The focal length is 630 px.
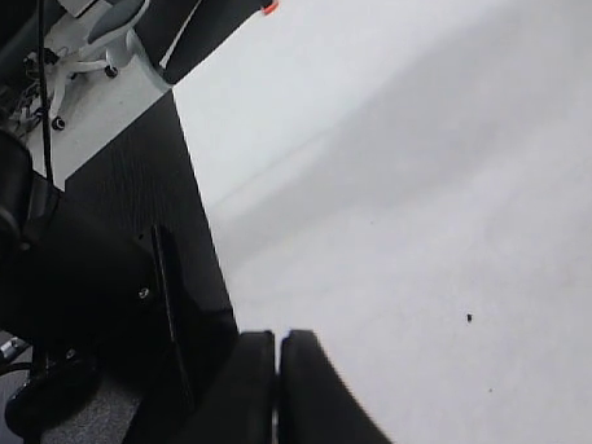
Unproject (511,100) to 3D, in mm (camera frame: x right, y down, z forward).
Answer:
(113, -64, 335)

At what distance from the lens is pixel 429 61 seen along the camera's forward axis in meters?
0.393

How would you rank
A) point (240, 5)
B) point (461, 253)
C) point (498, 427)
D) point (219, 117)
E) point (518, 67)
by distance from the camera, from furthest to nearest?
point (240, 5) > point (219, 117) > point (518, 67) > point (461, 253) > point (498, 427)

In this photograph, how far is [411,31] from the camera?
421 millimetres

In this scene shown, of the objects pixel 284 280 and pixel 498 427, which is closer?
pixel 498 427

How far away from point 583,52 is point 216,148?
27.1 cm

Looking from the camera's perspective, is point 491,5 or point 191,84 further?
point 191,84

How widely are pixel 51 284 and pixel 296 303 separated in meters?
0.155

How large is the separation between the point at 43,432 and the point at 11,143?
0.195 m

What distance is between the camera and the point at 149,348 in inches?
15.83

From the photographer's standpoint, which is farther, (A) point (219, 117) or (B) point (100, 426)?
(A) point (219, 117)

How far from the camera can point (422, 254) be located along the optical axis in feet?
1.037

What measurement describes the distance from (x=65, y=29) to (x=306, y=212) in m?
3.346

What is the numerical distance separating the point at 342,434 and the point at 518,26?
0.334m

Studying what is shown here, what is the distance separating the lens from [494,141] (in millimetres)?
327

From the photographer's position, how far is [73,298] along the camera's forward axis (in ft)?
1.313

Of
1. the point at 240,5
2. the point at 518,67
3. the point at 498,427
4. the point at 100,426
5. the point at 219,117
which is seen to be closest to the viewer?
the point at 498,427

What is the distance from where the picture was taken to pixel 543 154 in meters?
0.305

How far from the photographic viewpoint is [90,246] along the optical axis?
0.401 m

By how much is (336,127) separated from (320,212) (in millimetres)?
68

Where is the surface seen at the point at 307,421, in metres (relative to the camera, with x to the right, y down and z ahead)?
(0.002, 0.027, 0.085)

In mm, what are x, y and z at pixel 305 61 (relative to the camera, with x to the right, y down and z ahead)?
(7, -123, 484)

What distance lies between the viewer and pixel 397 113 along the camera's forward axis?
1.267 ft
